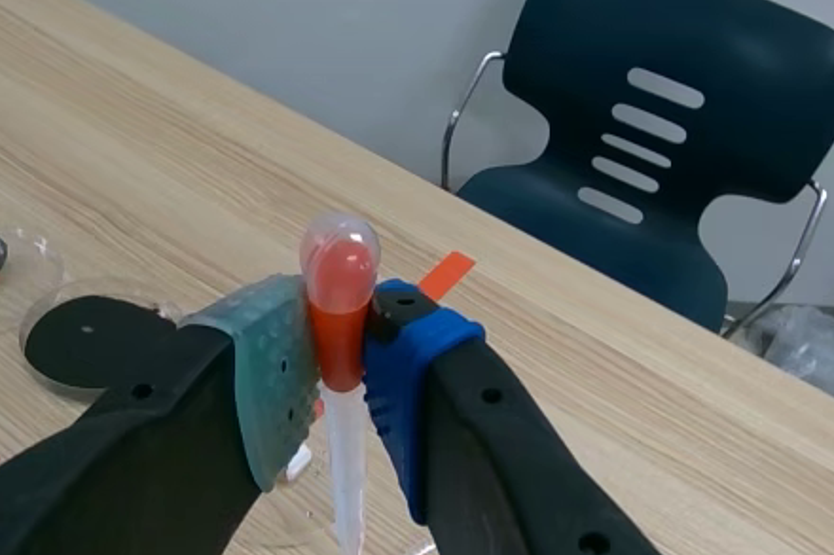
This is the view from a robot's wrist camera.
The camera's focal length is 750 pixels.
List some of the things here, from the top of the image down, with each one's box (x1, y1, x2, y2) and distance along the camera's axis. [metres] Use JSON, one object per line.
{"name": "clear petri dish", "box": [19, 277, 186, 402], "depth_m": 0.418}
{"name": "black round disc", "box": [23, 295, 176, 388], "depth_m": 0.424}
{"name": "clear petri dish", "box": [235, 422, 334, 549], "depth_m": 0.374}

